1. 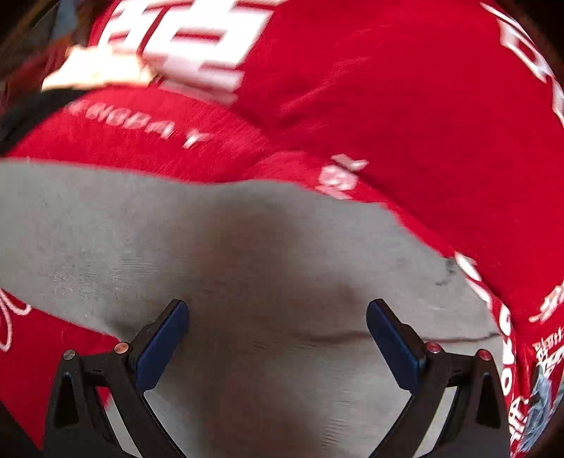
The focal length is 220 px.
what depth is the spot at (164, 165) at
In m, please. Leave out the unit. 0.19
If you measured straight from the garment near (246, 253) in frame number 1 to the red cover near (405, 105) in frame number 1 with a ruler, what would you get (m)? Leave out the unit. 0.20
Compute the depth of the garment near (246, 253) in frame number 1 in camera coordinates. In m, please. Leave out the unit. 0.15
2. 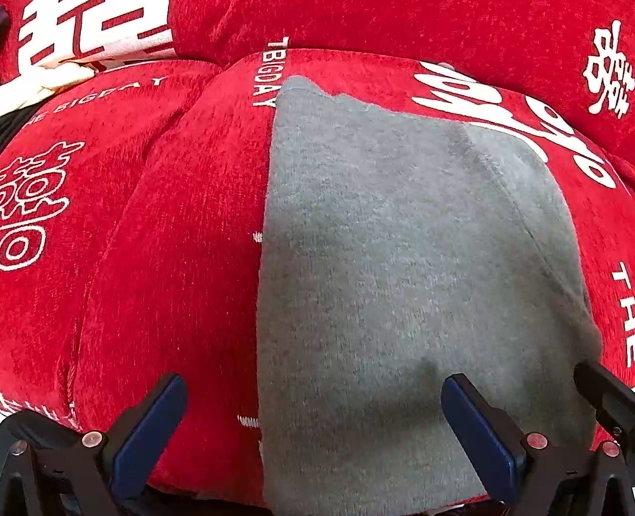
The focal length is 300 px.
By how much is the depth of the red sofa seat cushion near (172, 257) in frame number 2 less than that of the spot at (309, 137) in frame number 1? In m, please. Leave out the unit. 0.05
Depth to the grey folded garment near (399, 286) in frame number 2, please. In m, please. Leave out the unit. 0.13
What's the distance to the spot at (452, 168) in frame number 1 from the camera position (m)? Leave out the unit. 0.16
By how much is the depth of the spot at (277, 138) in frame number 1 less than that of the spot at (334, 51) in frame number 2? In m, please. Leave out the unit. 0.10
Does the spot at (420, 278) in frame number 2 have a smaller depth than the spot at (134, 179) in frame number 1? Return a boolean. true
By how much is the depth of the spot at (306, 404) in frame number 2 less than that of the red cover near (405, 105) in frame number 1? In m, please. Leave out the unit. 0.03
